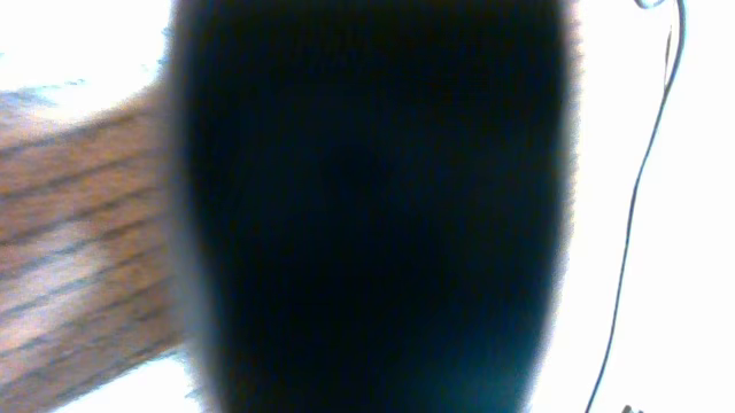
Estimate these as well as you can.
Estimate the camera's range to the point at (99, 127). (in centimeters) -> 7.2 cm.
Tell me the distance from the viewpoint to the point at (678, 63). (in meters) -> 0.328 m.
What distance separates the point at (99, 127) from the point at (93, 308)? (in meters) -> 0.038 m.
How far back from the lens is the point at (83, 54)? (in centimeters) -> 6.9 cm.
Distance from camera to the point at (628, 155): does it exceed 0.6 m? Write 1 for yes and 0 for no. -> 0
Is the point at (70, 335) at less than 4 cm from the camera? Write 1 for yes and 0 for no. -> 0
